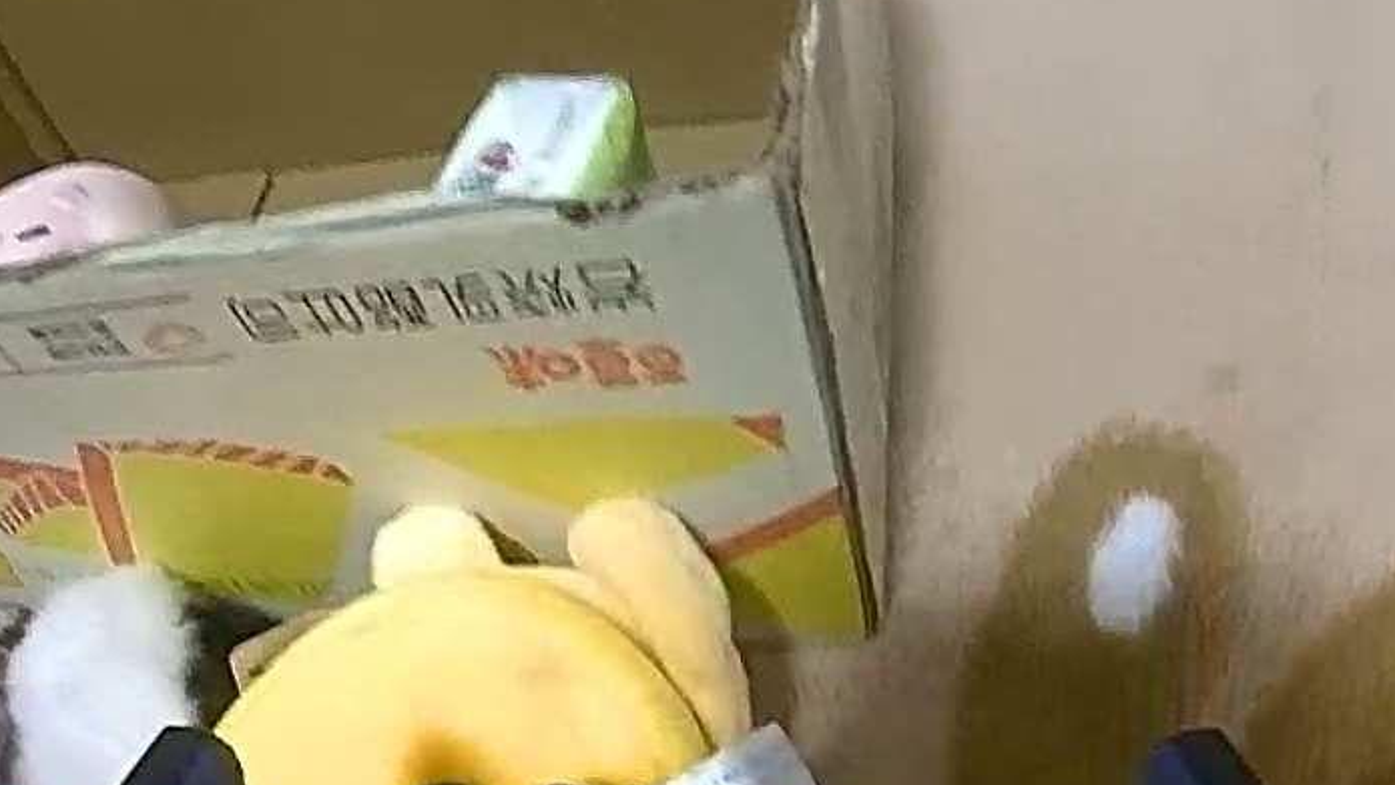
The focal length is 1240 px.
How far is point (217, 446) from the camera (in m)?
0.184
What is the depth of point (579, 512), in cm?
18.8
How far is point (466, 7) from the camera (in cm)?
27.9
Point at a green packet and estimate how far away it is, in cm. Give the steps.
Pixel: (544, 139)
Endpoints: (456, 142), (647, 142)
Apparent size = 647 − 456 = 191 px
True size ≈ 3.1 cm
Distance = focal length × true size ÷ apparent size = 1240 × 3.1 ÷ 191 = 20.1 cm
